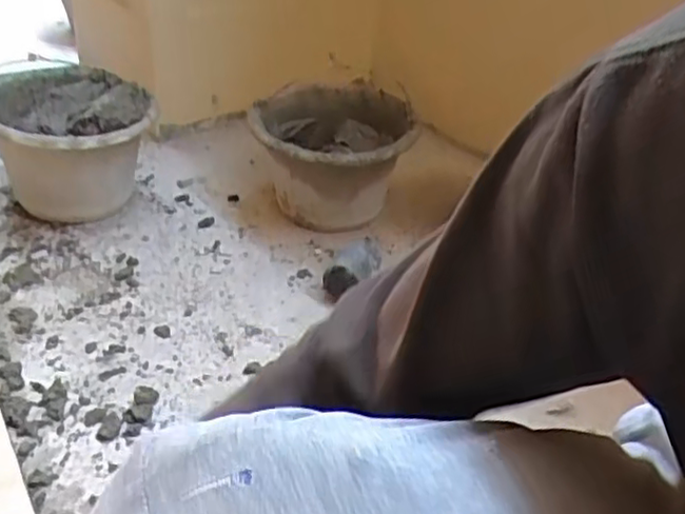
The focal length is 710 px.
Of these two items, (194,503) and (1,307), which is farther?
(1,307)

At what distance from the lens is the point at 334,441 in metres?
0.232

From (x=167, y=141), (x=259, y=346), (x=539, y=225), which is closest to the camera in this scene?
(x=539, y=225)

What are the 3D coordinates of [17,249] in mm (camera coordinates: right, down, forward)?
(-453, -11, 988)

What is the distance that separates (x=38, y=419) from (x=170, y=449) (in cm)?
58.0

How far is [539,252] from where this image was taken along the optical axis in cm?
26.9

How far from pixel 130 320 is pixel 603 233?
2.399 feet

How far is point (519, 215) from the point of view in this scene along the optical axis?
0.890ft

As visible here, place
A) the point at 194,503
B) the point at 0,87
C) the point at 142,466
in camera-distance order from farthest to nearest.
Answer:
1. the point at 0,87
2. the point at 142,466
3. the point at 194,503

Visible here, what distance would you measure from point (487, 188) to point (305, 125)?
0.905 m

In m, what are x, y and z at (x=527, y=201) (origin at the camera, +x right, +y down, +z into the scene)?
(0.069, -0.021, 0.266)

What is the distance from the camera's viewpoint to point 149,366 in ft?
2.670

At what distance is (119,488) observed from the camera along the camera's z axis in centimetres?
22.6

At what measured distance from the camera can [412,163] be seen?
41.63 inches

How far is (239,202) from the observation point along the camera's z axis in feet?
3.723

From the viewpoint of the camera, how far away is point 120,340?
2.775 feet

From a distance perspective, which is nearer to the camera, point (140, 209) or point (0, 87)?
point (0, 87)

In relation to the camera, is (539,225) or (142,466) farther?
(539,225)

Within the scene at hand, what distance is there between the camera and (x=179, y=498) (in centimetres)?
20.6

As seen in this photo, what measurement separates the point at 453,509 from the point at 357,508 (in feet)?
0.130

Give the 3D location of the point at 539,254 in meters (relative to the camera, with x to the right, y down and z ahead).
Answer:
(0.075, -0.001, 0.269)

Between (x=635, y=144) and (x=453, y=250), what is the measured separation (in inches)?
3.85

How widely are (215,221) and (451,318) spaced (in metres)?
0.811
